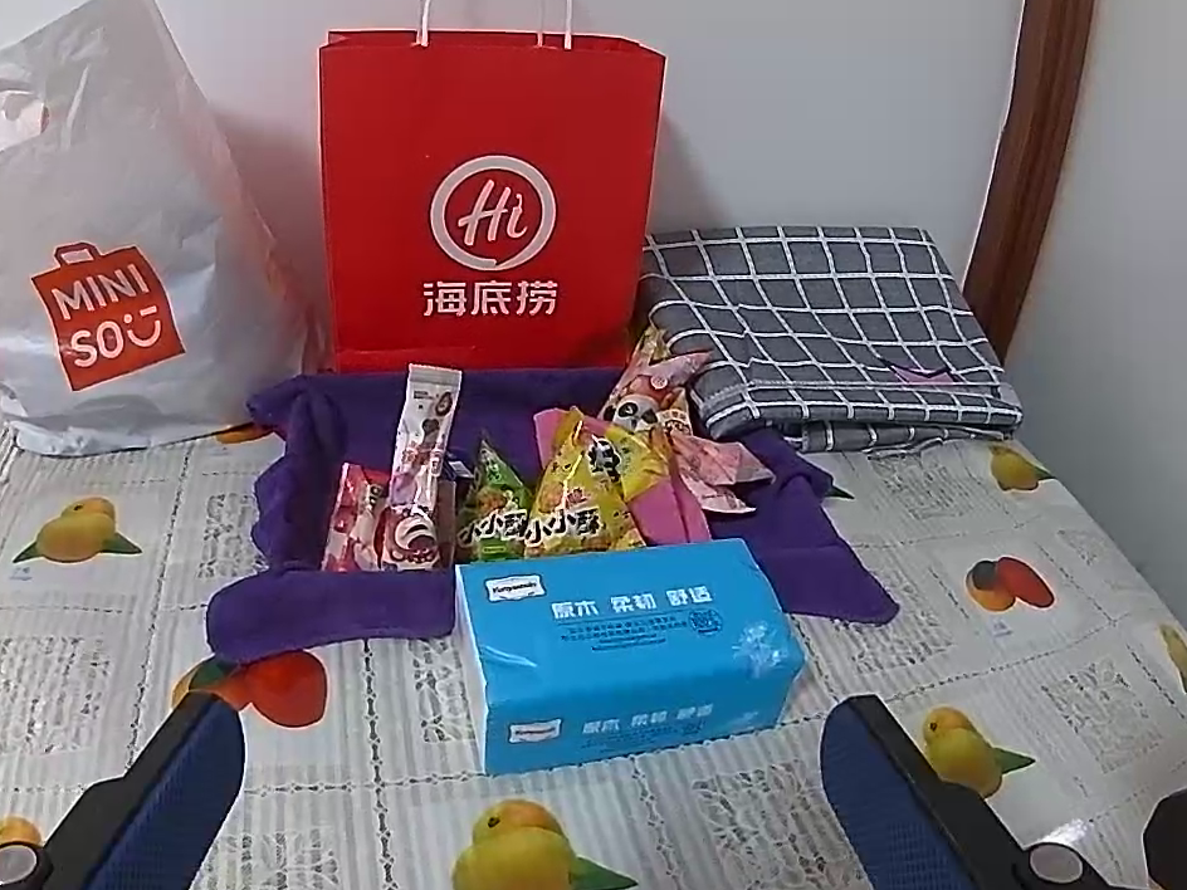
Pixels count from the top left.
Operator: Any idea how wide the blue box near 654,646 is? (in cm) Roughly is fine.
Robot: 10
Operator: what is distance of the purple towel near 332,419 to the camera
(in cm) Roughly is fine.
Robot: 53
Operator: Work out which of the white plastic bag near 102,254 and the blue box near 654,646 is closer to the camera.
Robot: blue box
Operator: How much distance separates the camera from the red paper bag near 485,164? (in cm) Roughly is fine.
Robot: 48
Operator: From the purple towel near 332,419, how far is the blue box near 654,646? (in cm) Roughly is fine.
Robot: 30
